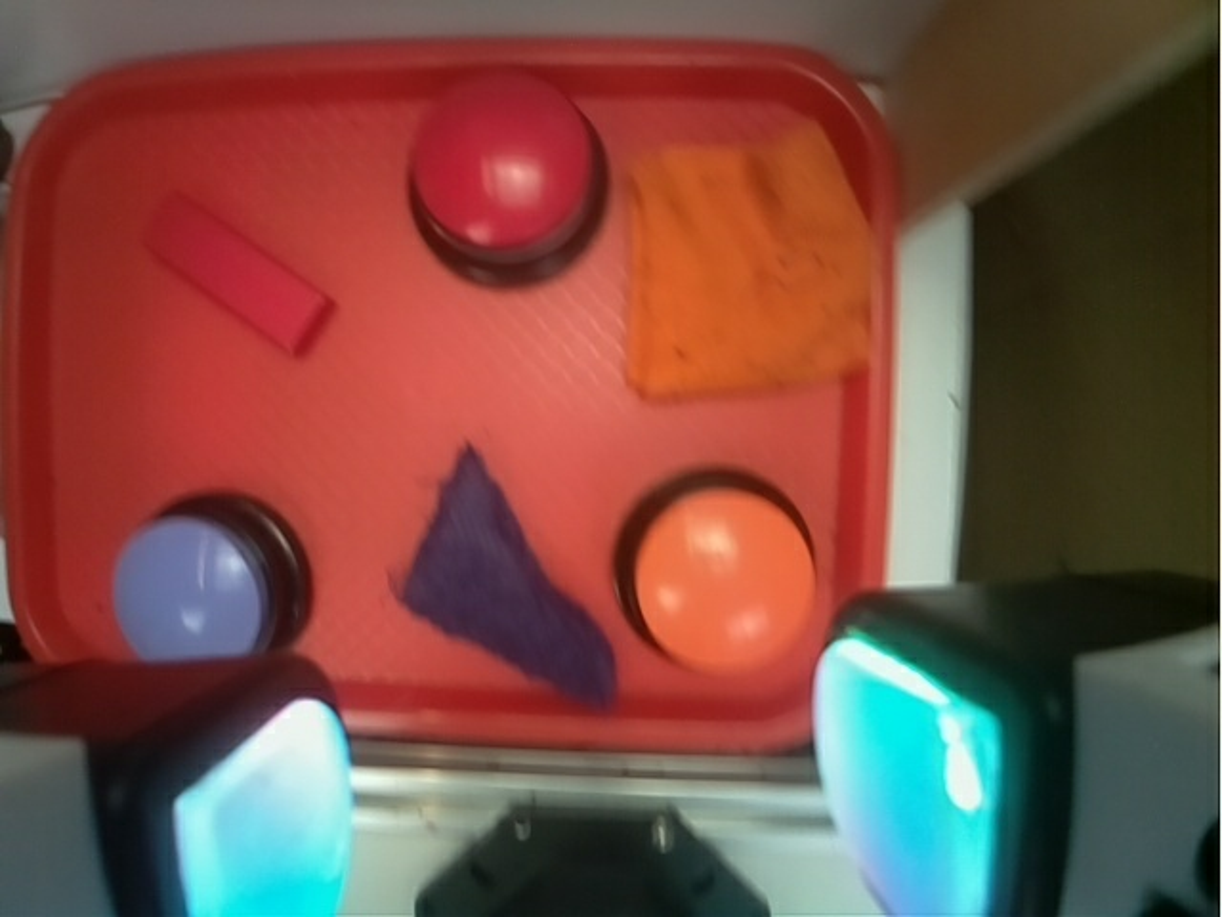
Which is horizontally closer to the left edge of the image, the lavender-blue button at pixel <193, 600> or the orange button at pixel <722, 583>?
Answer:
the lavender-blue button
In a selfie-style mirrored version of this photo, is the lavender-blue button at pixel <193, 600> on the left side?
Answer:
no
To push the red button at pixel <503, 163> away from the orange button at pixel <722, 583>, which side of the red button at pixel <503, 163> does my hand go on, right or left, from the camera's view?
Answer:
right
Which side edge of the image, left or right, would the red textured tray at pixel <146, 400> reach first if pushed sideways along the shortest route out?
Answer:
left
